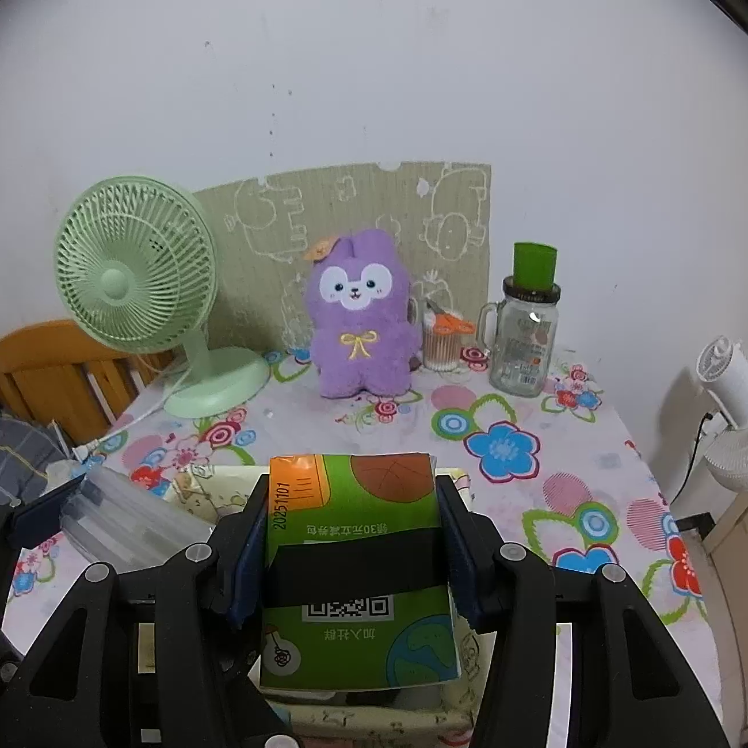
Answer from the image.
[request] In this image, is the purple plush toy at (365, 341) narrower than 0.068 m? Format: JSON
[reply] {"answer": false}
[request] I'd like the distance from the camera to the green lid at (534, 260). [m] Format: JSON
[reply] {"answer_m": 0.332}
